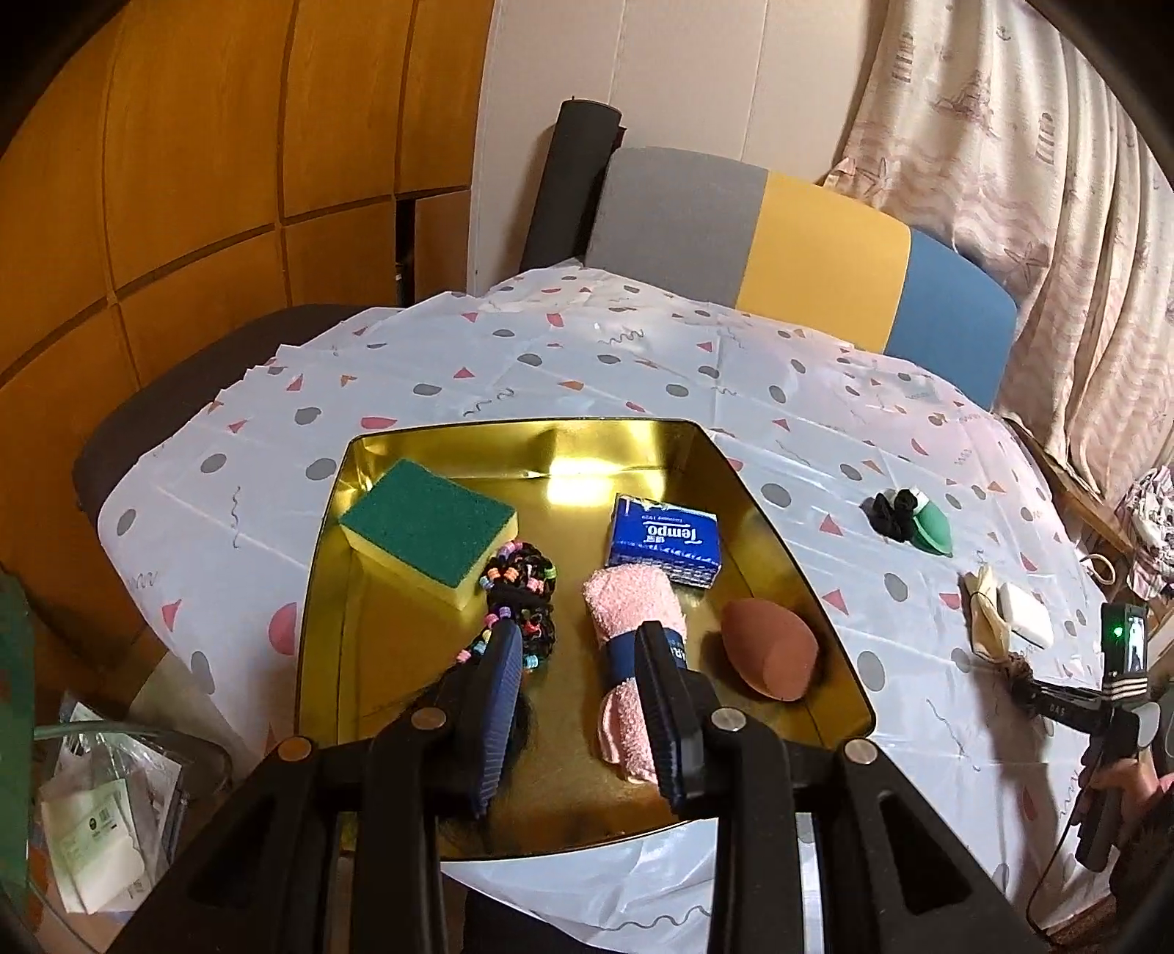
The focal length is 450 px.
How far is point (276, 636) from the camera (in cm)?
22.8
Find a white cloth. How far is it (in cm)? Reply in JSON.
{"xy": [210, 531], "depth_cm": 27.6}
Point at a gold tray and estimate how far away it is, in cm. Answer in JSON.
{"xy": [376, 643], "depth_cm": 23.9}
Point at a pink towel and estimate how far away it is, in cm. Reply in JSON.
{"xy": [633, 594], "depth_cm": 23.8}
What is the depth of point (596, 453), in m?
0.362
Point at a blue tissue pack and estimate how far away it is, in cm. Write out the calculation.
Pixel: (674, 538)
Endpoints: (611, 530), (720, 552)
Span in pixels = √((720 − 611)² + (552 − 530)²) = 111 px
Physical span ≈ 7.3 cm
Depth = focal length × physical span ÷ span in pixels = 450 × 7.3 ÷ 111 = 29.6 cm
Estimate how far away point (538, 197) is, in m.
1.012
